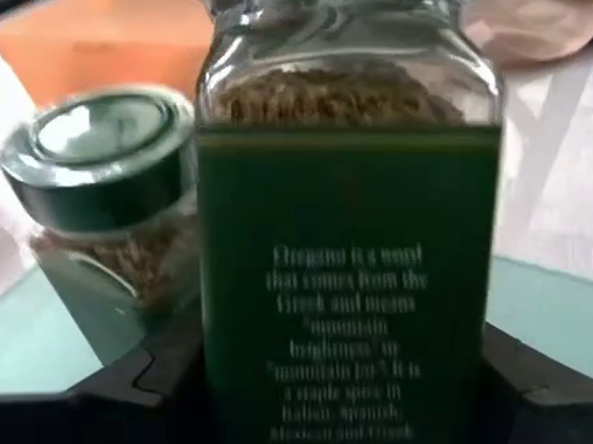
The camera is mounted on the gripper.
In a depth map from this camera where larger values mean farther, would the green-lidded spice jar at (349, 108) have a larger value than the green lid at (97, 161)?
=> no
Excluding the object nearer the right edge of the view, which one remains, the green lid or the green-lidded spice jar?
=> the green lid
Towing the green lid and the green-lidded spice jar away from the lens together, is the green-lidded spice jar the trailing one?
=> yes
With zero at the image's left edge, would a horizontal ruler reading at the green-lidded spice jar exceed one at the green lid?
=> yes
